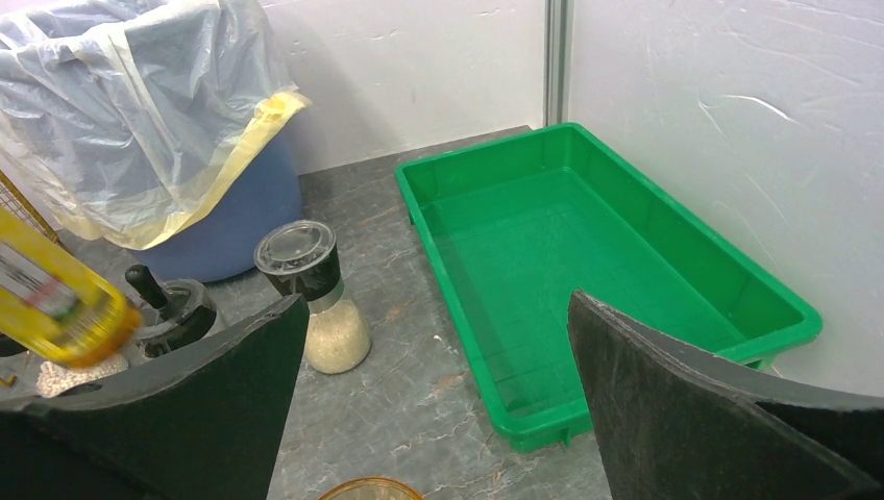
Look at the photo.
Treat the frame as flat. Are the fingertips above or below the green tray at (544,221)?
below
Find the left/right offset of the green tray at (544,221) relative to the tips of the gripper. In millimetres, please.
right: 126
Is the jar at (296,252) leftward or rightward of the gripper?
left
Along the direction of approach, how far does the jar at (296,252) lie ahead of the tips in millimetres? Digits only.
130
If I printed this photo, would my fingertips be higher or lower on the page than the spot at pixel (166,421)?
higher
